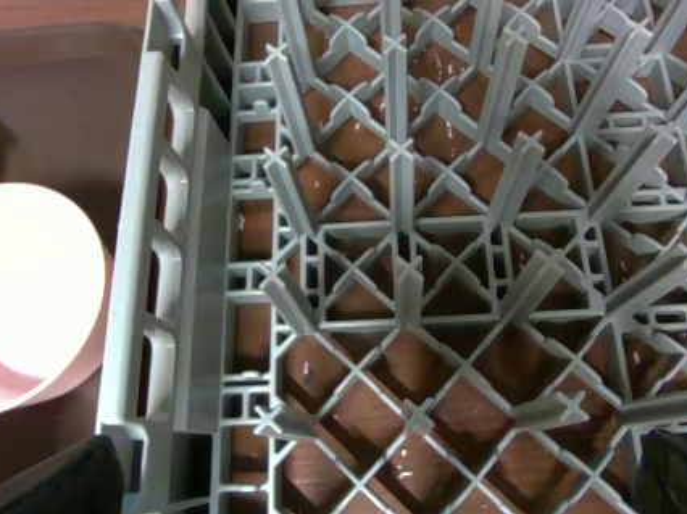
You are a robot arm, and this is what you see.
**whats the distance gripper tips -> the large grey plastic dishwasher rack near (x=662, y=231)
Roughly is fine. Don't use digits.**
twenty-six centimetres

